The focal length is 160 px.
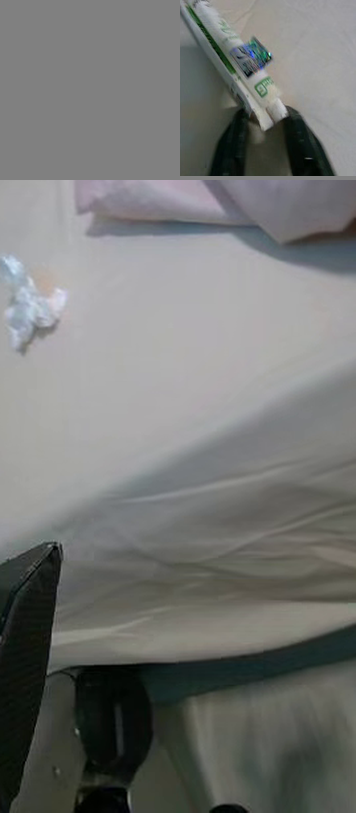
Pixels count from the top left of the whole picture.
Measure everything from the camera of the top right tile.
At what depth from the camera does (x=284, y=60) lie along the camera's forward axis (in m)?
0.130

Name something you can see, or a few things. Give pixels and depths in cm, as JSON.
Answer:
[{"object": "white packet", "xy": [233, 58], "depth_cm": 10.0}]

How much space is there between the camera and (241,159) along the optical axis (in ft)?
0.227

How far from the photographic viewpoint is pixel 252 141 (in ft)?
0.325

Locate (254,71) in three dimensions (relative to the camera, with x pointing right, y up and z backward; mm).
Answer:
(-8, 10, -98)

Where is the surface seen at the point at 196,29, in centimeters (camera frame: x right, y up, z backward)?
(-5.5, 4.5, -11.6)

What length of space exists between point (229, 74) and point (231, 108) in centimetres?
2.4

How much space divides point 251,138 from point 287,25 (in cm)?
10.4

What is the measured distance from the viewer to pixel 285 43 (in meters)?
0.136

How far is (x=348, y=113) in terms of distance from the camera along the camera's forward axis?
115 millimetres

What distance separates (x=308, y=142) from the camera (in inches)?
2.96

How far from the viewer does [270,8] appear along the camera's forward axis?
0.149 meters

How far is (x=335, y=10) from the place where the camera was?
0.513 feet

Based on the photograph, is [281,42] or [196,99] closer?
[196,99]

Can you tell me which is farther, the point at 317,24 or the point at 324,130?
the point at 317,24

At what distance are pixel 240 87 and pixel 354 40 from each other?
115 mm
